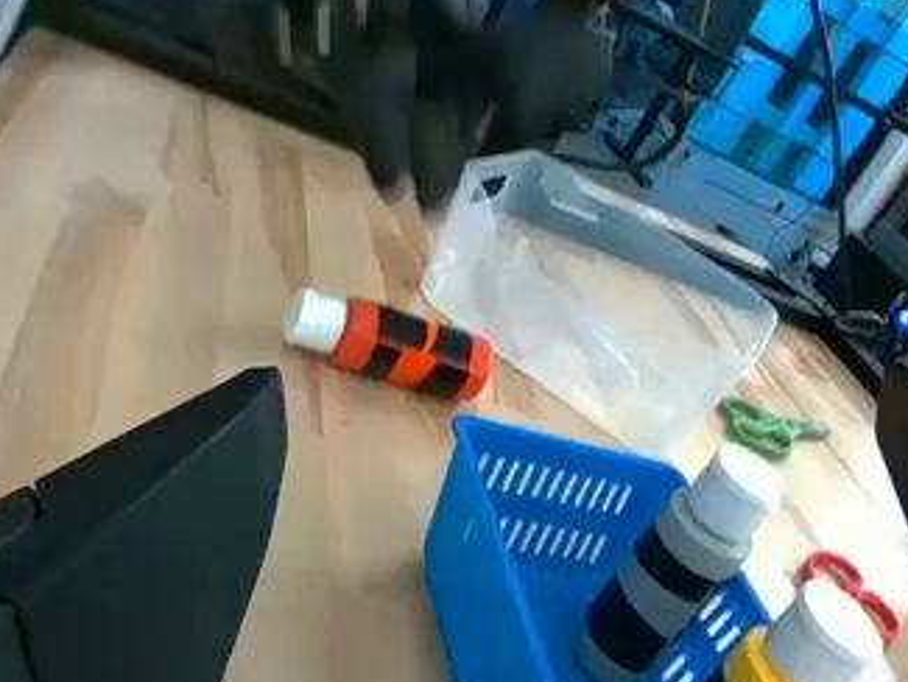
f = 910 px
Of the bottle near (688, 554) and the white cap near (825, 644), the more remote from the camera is the bottle.
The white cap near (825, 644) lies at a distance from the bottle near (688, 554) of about 63 millimeters.
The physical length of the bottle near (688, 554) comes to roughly 103 millimeters.
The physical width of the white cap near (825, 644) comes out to 32 millimeters.
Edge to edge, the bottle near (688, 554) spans 30 millimeters.
